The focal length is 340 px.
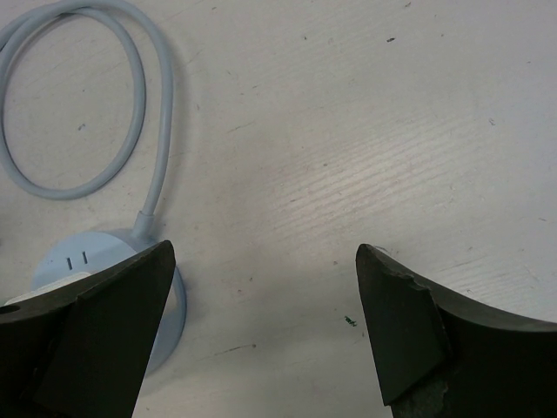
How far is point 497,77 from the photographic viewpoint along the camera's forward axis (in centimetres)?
18.4

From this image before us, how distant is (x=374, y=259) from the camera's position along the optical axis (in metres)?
0.124

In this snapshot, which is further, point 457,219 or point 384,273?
point 457,219

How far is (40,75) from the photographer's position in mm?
266

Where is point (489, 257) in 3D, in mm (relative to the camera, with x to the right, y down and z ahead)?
(112, 23, 180)

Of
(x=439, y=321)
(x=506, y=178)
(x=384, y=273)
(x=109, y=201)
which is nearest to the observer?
(x=439, y=321)

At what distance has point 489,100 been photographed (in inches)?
7.24

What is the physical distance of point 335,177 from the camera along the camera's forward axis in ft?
0.667

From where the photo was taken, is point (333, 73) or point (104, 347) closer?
point (104, 347)

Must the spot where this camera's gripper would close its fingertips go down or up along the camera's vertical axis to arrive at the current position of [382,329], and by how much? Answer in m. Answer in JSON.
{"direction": "down", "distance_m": 0.022}

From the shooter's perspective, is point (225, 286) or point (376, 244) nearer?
point (376, 244)

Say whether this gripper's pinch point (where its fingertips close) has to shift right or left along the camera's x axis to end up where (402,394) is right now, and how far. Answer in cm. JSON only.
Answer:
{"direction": "right", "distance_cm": 4.1}

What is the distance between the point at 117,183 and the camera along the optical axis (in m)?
0.243

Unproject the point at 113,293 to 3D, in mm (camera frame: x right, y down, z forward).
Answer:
(-47, 22, 97)

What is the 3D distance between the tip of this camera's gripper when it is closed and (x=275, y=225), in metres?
0.063

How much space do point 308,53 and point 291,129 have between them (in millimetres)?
49

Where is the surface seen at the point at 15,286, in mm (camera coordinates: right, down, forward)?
(-205, 57, 262)

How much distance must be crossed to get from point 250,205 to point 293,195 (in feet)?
0.094

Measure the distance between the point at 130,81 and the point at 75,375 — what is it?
221 millimetres

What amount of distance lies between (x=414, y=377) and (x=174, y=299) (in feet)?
0.540

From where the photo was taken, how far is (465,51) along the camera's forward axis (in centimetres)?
18.8

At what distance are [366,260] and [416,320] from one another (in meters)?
0.048

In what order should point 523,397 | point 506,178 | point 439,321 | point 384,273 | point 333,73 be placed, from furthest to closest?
point 333,73
point 506,178
point 384,273
point 439,321
point 523,397

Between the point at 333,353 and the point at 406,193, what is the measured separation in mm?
102

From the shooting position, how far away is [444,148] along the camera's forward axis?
189 mm

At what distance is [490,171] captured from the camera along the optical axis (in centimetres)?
18.2

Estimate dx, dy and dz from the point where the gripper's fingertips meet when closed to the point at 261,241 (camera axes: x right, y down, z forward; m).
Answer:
(-0.004, 0.001, 0.064)
